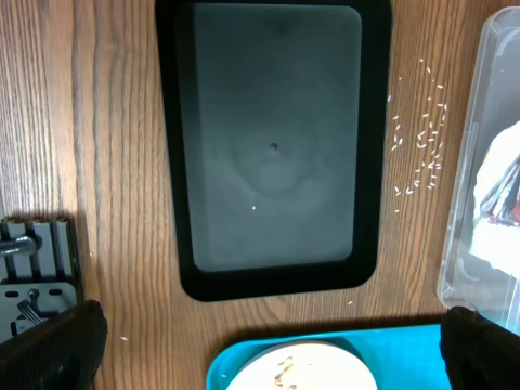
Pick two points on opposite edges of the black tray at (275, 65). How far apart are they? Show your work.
Real size: about 20.6 cm
Opposite edges: (169, 150), (382, 150)
Size in pixels = 382 - 169 = 213 px
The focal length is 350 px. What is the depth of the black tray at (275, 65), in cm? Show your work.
Distance from the camera = focal length * real size / size in pixels = 350 * 20.6 / 213 = 33.8 cm
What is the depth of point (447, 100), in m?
0.352
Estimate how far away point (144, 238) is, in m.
0.339
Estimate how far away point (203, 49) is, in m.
0.303
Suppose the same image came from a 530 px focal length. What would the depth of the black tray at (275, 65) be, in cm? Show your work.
Distance from the camera = focal length * real size / size in pixels = 530 * 20.6 / 213 = 51.3 cm
